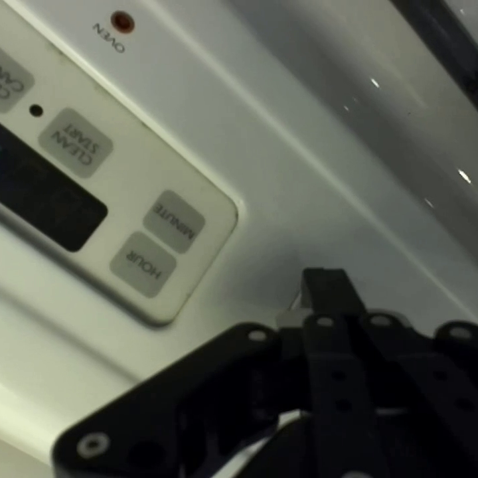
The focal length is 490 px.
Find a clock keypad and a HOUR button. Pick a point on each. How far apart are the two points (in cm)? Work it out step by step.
Clock keypad: at (174, 222), depth: about 16.5 cm
HOUR button: at (143, 264), depth: about 15.9 cm
Gap across the image: about 1.7 cm
Depth gap = 16.5 - 15.9 = 0.6 cm
Straight-line distance = sqrt(gap across the image^2 + depth gap^2) = sqrt(1.7^2 + 0.6^2) = 1.8 cm
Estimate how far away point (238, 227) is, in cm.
17.5
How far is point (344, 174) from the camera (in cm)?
20.0
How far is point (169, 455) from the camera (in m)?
0.09
